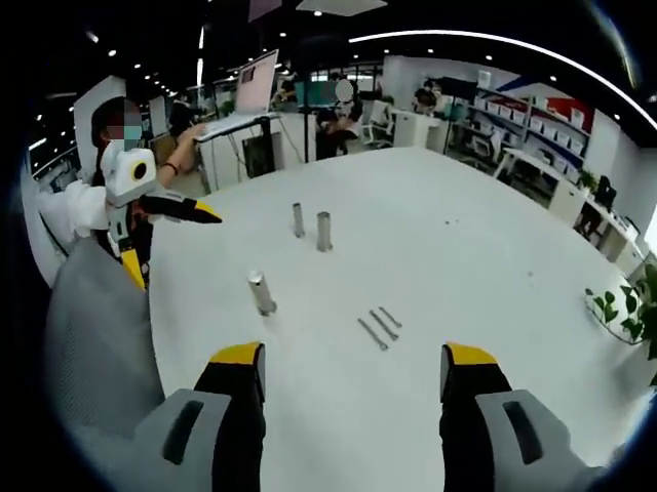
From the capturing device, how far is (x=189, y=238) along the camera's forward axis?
0.376 m

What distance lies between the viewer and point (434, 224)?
434mm

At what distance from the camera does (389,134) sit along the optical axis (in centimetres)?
309.1

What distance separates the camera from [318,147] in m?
2.213

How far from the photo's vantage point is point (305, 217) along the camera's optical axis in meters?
0.434

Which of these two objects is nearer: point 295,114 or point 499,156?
point 295,114

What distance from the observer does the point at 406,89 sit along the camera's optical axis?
4.228 metres

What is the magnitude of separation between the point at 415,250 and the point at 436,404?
0.839 feet

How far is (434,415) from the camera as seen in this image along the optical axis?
0.166 meters

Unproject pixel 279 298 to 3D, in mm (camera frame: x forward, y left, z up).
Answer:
(284, 85, -66)

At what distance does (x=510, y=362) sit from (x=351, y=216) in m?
0.390

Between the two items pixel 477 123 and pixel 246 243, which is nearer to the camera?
pixel 246 243

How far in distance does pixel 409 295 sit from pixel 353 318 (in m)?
0.088

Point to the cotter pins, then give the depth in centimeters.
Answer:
(385, 328), 25.3 centimeters

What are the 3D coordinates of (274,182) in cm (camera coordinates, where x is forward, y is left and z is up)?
(57.0, 19.0, 18.9)

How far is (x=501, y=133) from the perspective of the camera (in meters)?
3.238

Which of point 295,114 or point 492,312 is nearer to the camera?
point 492,312

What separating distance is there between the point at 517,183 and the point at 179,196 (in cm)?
426.9
